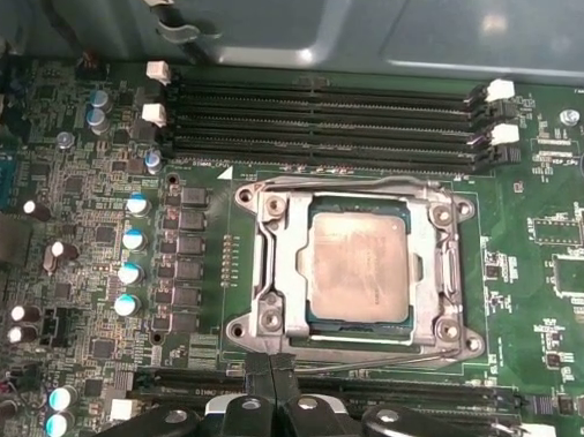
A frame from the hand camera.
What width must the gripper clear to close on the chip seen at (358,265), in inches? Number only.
1.7
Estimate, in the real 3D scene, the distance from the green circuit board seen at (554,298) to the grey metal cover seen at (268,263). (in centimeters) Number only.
12.0
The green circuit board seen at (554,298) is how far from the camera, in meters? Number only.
0.187
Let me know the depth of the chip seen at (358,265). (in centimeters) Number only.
18.2
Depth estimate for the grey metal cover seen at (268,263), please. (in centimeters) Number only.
18.6
